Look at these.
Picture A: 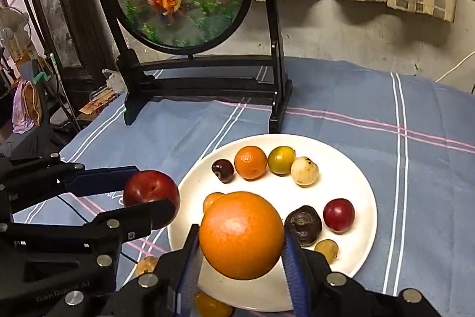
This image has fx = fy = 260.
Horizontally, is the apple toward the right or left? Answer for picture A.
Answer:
right
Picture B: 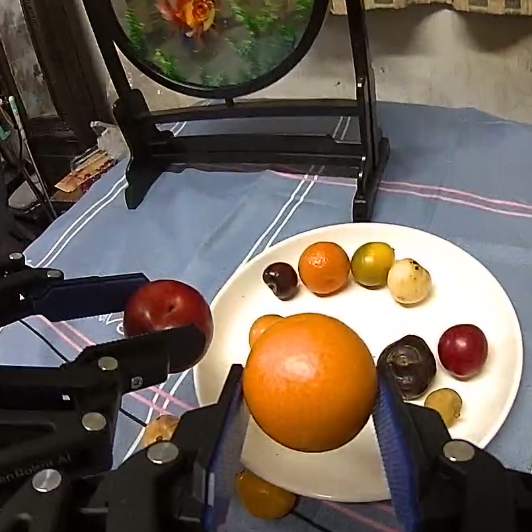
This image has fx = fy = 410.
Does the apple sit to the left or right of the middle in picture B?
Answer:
right
